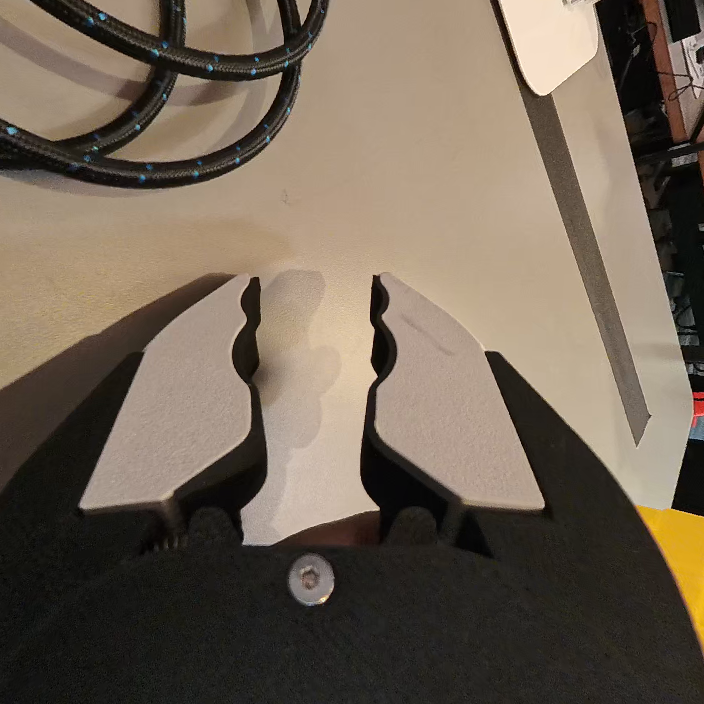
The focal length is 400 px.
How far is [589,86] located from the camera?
0.34 meters

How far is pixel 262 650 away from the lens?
1.88 inches

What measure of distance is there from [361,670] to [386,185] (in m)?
0.18

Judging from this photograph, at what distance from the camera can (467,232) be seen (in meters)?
0.23

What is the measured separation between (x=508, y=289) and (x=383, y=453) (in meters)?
0.22

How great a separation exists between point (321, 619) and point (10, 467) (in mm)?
101

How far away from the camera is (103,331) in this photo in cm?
11.3

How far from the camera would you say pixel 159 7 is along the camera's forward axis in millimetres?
114

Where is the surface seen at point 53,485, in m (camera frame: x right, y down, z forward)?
(-0.049, 0.021, 0.064)

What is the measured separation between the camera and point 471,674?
48mm

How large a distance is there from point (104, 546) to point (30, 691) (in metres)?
0.02

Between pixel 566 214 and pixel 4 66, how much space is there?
345 mm

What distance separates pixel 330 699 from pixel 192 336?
0.240 ft

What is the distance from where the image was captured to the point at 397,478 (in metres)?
0.07

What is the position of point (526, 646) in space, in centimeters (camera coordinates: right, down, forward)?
(1.9, 3.2, 5.1)

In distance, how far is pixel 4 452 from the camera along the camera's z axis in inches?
3.96

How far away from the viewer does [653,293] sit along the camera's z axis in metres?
0.45

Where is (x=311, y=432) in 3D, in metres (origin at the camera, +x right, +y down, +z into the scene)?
(-0.017, 0.031, 0.166)
